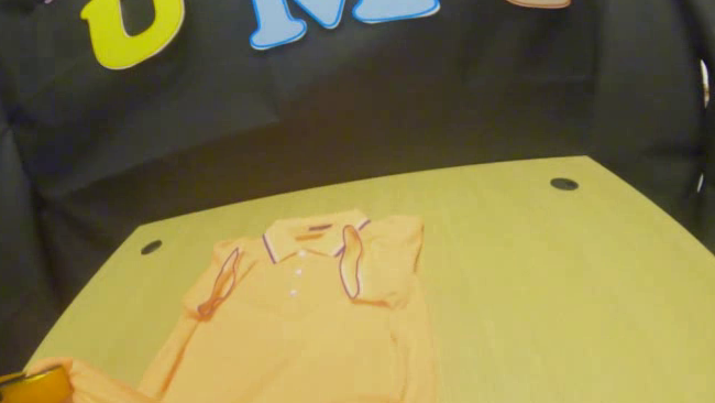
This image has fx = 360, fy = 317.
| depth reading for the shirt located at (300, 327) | 13.8 inches |
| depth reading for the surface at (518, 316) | 12.1 inches |
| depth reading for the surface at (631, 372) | 8.1 inches |
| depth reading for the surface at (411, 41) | 22.9 inches |
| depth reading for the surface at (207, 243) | 23.2 inches |
